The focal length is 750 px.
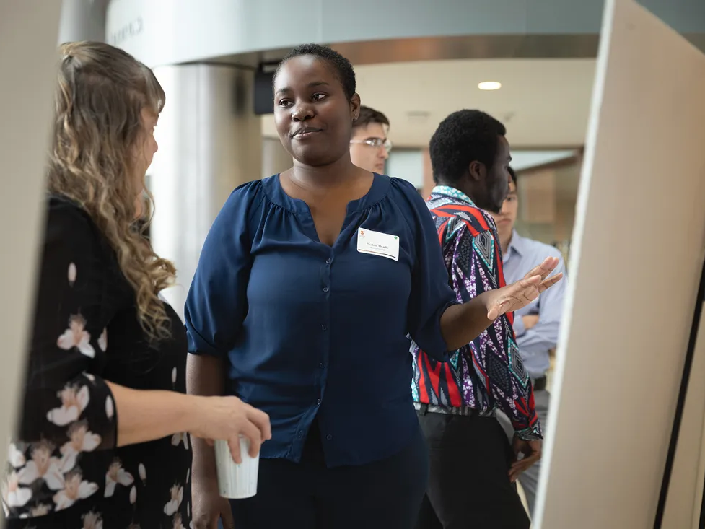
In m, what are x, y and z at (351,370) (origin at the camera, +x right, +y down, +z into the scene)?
(0.00, 0.20, 1.40)

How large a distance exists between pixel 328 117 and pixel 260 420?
630mm

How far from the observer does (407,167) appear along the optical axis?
9.69 meters

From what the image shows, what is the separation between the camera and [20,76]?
0.69 meters

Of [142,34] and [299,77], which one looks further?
[142,34]

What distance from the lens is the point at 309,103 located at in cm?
143

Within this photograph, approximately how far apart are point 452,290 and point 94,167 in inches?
33.3

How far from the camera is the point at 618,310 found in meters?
1.36

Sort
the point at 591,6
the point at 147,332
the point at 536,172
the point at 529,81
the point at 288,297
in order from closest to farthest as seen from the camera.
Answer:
the point at 147,332 → the point at 288,297 → the point at 591,6 → the point at 529,81 → the point at 536,172

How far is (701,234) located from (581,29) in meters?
2.65

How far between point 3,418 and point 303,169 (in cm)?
90

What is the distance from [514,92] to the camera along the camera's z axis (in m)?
6.17

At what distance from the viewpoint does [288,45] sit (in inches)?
170

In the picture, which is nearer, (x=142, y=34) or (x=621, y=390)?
(x=621, y=390)

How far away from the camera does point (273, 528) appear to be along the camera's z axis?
4.57 ft

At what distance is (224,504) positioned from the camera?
4.67 feet

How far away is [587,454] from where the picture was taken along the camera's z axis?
4.26 feet

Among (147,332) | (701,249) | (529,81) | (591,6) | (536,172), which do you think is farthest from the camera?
(536,172)

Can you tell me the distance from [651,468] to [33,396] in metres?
1.30

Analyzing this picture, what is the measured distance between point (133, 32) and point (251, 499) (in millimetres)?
4167

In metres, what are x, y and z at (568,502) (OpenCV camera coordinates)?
(0.36, 0.40, 1.26)

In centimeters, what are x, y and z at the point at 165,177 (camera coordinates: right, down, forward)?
(-115, -54, 457)

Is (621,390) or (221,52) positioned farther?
(221,52)
